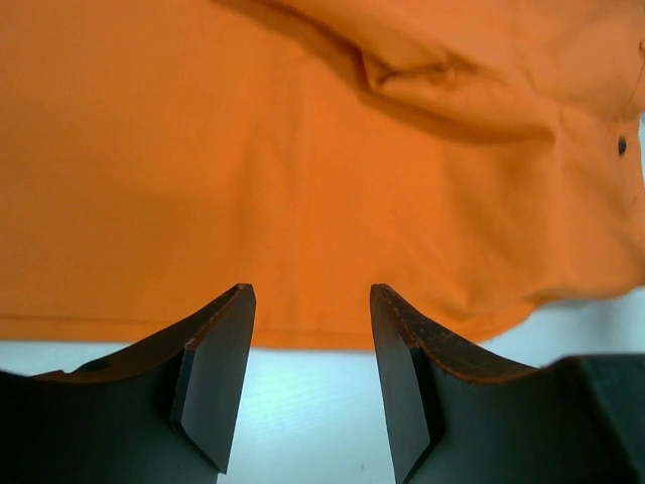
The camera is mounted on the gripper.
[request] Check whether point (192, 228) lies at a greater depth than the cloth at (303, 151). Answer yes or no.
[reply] No
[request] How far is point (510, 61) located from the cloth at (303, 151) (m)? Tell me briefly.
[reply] From point (510, 61) to the cloth at (303, 151) it is 0.231 m.
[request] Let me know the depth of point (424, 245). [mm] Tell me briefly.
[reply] The estimated depth of point (424, 245) from the camera is 296 mm.
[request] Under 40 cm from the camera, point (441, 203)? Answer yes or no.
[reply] Yes
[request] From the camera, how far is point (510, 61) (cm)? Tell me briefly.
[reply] The range from the camera to point (510, 61) is 35.2 cm.
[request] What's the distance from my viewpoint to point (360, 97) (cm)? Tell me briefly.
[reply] Point (360, 97) appears at a camera distance of 28.1 cm.
